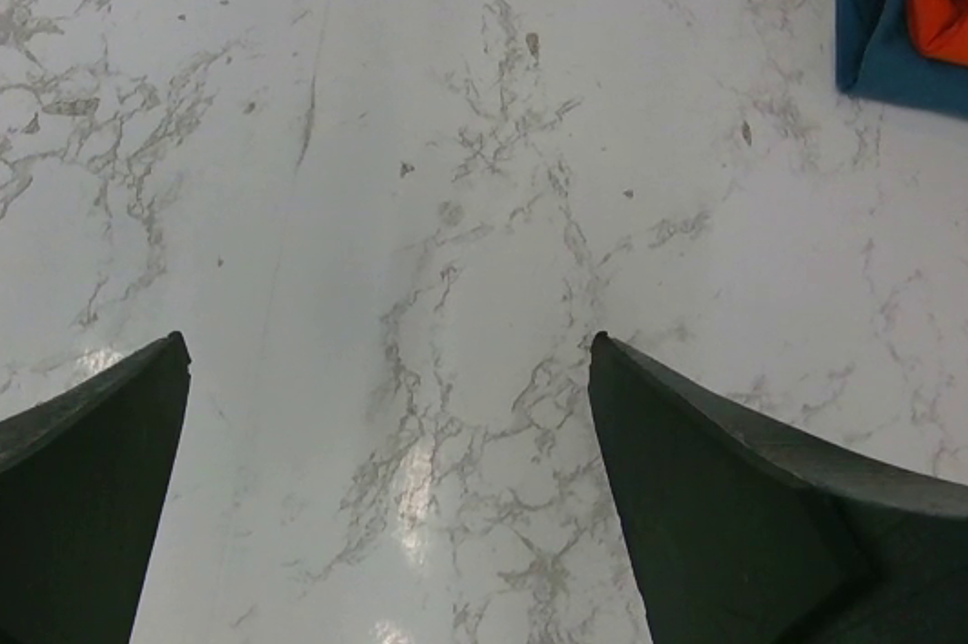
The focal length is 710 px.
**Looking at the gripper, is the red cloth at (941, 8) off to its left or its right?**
Right.

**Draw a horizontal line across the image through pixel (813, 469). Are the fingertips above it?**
Yes.

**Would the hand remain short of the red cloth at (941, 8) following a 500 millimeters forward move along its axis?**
No.

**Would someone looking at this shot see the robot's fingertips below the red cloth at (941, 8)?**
Yes.

